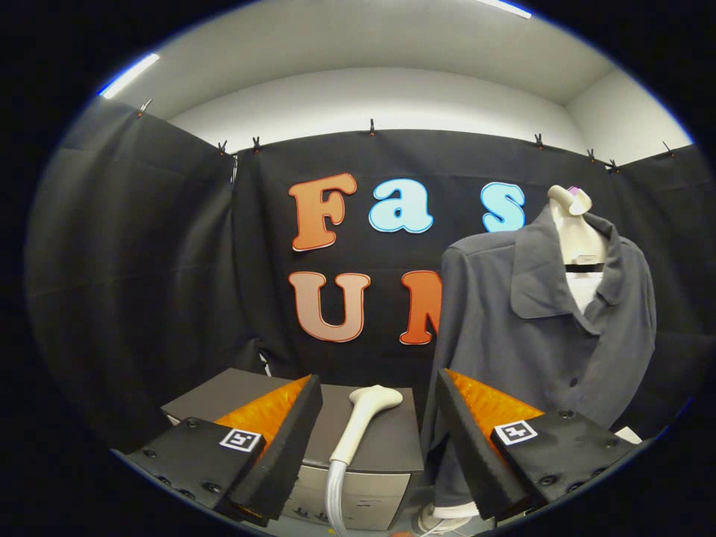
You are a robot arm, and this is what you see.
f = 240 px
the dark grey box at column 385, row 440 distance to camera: 34 centimetres
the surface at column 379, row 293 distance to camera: 96 centimetres
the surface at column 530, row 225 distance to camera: 28 centimetres
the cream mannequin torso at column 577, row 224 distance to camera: 26 centimetres
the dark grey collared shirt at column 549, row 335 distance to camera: 23 centimetres
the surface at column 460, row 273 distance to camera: 30 centimetres
